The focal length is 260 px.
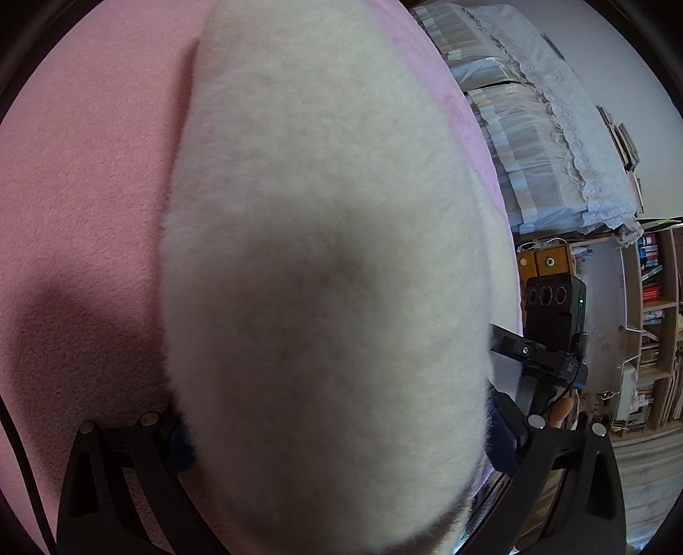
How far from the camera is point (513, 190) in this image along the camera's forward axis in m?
0.867

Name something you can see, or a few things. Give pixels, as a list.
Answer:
- bookshelf (658, 325)
- pink bedspread (81, 205)
- thick white fluffy garment (333, 273)

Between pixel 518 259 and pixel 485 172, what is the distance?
2.680 ft

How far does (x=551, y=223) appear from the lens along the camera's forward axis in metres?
0.835

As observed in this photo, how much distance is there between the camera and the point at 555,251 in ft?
2.803

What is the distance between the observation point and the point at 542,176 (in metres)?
0.761

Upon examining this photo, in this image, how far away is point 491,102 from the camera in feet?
2.599

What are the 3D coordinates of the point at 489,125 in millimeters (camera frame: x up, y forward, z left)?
(705, 835, -642)

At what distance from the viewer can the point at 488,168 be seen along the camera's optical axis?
1.340 feet

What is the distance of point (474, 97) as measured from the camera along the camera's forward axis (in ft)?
2.694

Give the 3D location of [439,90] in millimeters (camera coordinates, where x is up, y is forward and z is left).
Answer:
(323, 315, -162)

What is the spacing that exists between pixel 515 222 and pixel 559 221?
0.241m

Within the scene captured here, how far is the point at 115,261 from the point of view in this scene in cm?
6.4
